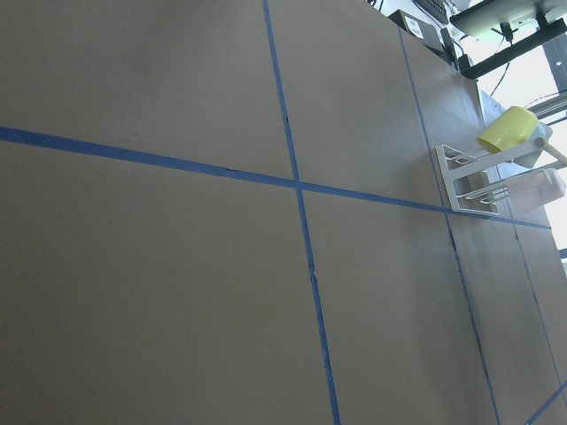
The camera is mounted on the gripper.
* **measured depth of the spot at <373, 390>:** 0.460 m
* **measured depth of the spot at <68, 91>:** 0.309 m
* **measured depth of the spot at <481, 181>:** 0.943 m
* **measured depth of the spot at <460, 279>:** 0.709 m
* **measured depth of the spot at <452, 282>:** 0.683 m
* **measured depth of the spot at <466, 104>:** 1.034 m
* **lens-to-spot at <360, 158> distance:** 0.585 m
